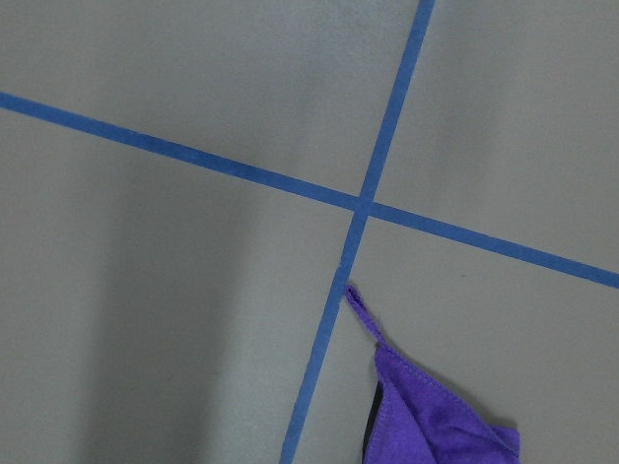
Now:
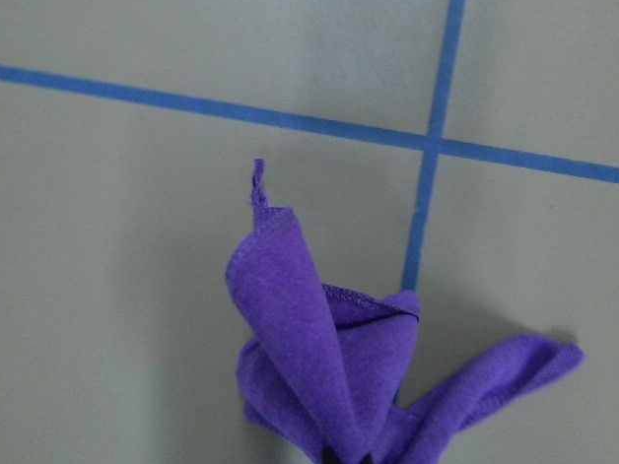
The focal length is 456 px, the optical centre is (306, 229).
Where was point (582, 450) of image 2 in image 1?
out of view
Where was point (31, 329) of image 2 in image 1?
out of view
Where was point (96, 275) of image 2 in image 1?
out of view
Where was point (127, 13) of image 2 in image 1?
out of view
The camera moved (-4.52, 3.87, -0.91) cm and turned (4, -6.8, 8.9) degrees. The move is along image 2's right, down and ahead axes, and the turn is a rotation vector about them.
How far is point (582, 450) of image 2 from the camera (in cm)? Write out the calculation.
In image 1: out of view, so can't triangulate
Depth by eye ≈ 30.8 cm
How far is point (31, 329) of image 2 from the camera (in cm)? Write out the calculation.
In image 1: out of view, so can't triangulate
Depth by eye ≈ 33.6 cm
